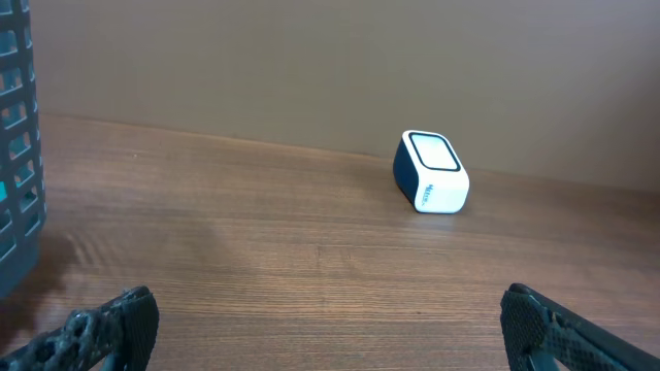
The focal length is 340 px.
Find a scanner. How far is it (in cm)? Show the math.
Position in the image: (431, 171)
Edge pixels: (393, 172), (466, 172)
Apparent size = 466 - 393 = 73 px
Actual size ≈ 11.4 cm
Depth = focal length * actual size / apparent size = 340 * 11.4 / 73 = 53.1 cm
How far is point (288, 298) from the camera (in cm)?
32.1
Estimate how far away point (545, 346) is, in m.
0.074
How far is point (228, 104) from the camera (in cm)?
58.5
